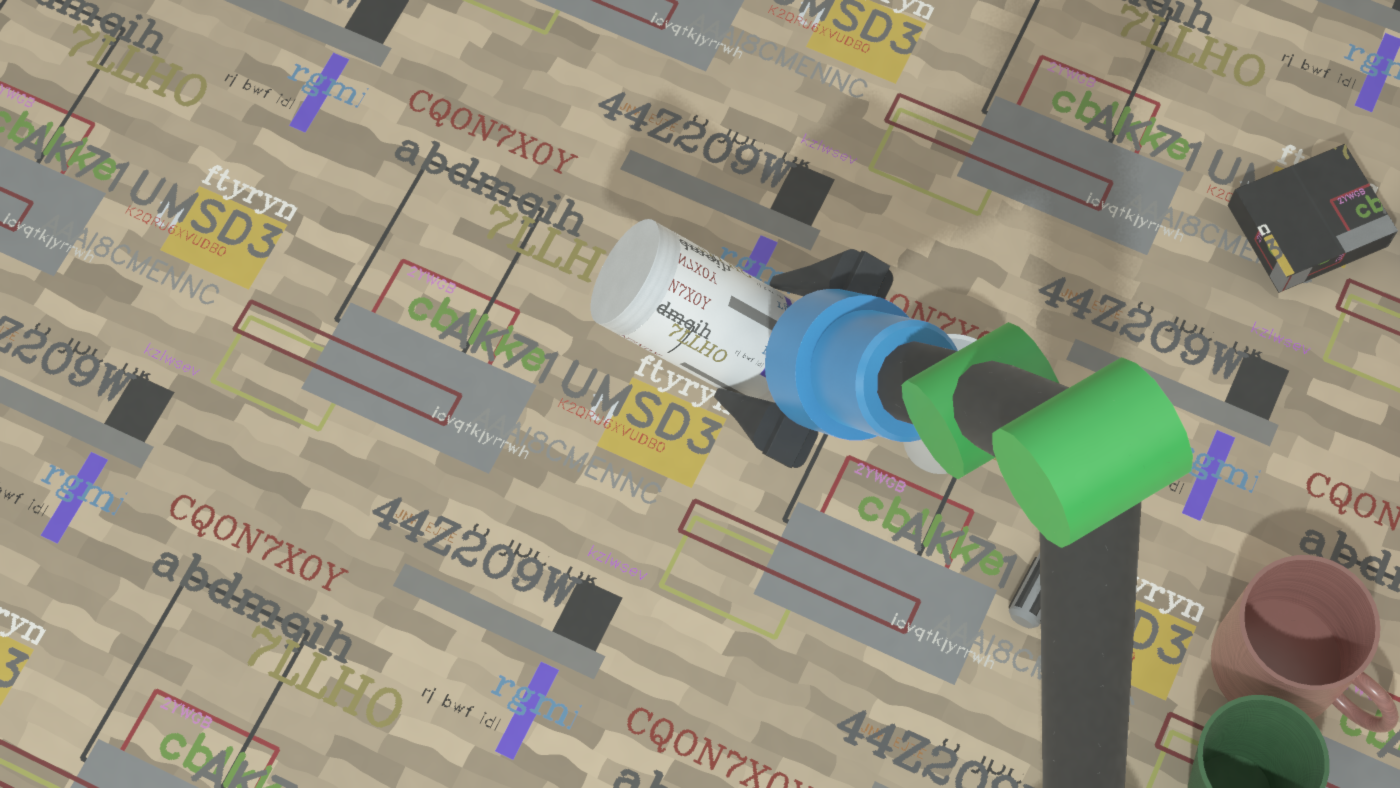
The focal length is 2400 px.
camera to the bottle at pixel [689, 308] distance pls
approximately 1.4 m
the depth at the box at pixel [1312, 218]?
approximately 1.6 m
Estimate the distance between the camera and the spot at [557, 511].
approximately 1.6 m
